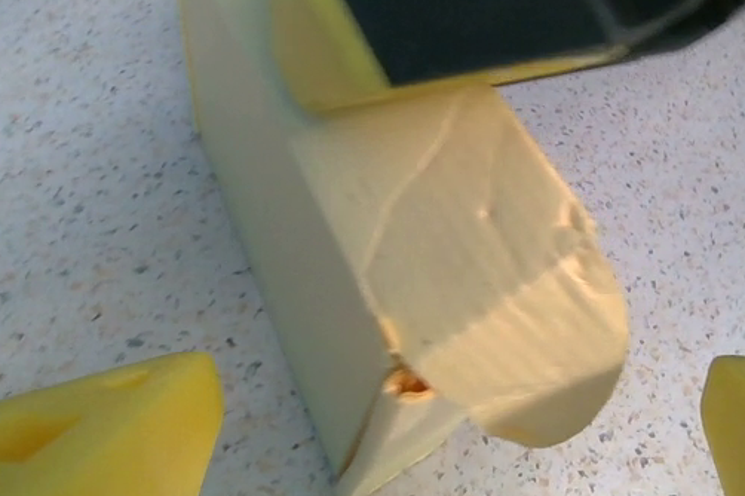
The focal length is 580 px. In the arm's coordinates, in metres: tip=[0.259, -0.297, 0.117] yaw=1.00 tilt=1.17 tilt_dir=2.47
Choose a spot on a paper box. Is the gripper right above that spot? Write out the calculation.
Paper box: pixel (441, 291)
Where the gripper would land: (460, 385)
Error right in the picture ≈ -0.004 m
Error up in the picture ≈ 0.013 m
Picture right, in the arm's axes = (cos(yaw), sin(yaw)) = (cos(1.00), sin(1.00)) = (0.540, 0.841)
Picture up, in the arm's axes = (-sin(yaw), cos(yaw)) = (-0.841, 0.540)
Move = error right · picture right + error up · picture up = -0.004 · (0.540, 0.841) + 0.013 · (-0.841, 0.540) = (-0.013, 0.004) m
Target = tip + move = (0.259, -0.297) + (-0.013, 0.004) = (0.246, -0.293) m
Length of the move = √((-0.013)² + 0.004²) = 0.014 m
Lined up (within 0.02 m)? 0.014 < 0.02, so yes
